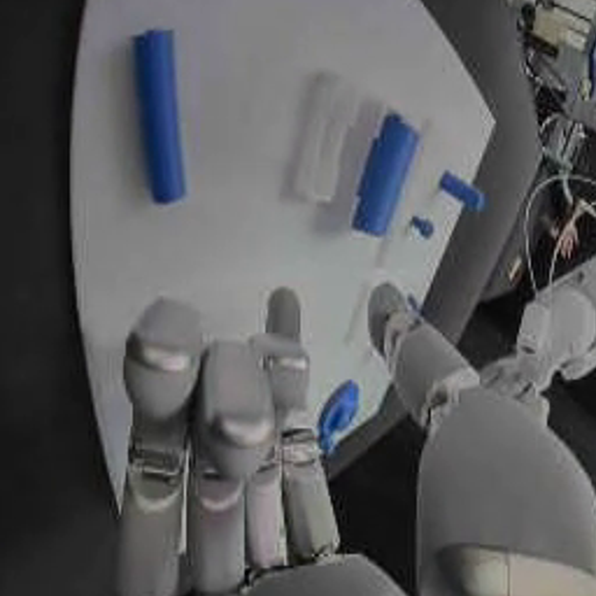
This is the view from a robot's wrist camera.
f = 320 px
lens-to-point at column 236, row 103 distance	14.1 cm
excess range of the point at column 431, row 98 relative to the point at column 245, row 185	6.4 cm
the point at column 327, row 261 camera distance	22.7 cm
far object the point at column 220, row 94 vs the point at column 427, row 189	The point at column 427, row 189
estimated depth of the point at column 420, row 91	21.4 cm
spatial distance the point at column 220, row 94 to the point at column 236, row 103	0.9 cm
